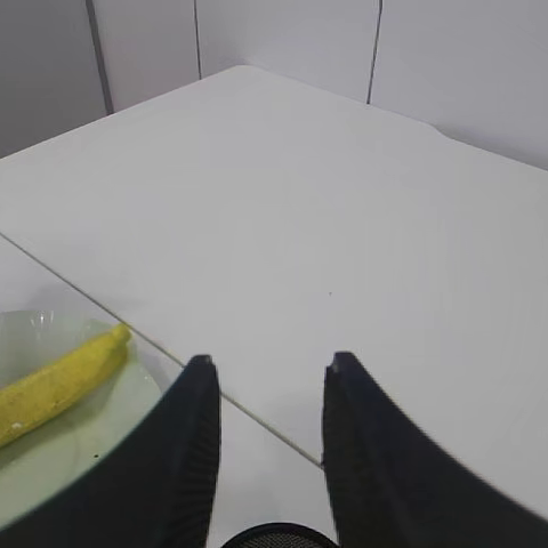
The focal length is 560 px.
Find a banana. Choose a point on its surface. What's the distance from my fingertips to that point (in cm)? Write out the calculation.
Where the fingertips would meet: at (268, 370), depth ≈ 12.1 cm
Banana: at (29, 402), depth ≈ 42.4 cm
Ahead = object depth - fingertip depth = 42.4 - 12.1 = 30.3 cm
Right of the fingertips ≈ -18.3 cm
Down from the fingertips ≈ 8.7 cm
Distance = √(ahead² + right² + down²) = √(30.3² + (-18.3)² + 8.7²) = 36.5 cm
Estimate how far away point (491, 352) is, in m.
0.52
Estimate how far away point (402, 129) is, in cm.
89.2
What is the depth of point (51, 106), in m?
1.46
